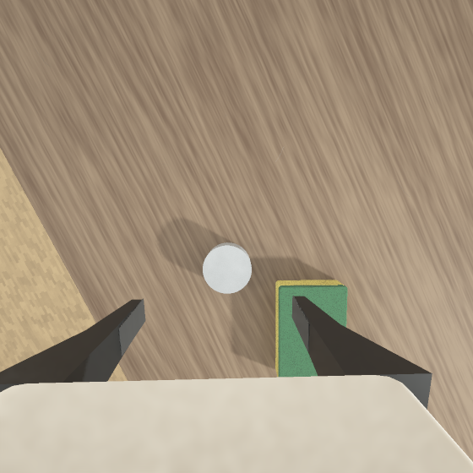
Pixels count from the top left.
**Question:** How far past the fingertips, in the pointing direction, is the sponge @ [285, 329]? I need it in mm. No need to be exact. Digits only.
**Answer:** 106

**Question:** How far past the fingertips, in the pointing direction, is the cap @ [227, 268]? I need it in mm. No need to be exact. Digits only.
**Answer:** 115

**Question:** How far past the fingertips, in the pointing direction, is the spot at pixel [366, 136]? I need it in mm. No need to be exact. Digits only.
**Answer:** 150

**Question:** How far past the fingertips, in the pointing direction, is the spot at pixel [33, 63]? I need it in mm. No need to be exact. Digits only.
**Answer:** 165

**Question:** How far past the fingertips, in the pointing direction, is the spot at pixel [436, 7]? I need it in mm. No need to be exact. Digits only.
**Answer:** 161

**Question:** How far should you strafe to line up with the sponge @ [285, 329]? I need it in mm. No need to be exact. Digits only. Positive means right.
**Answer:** +65

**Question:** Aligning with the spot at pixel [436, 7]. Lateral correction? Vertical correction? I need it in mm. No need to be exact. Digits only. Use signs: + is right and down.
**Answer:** +223, -258

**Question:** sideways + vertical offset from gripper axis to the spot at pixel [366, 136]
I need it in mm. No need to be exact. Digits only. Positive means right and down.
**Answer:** +157, -127

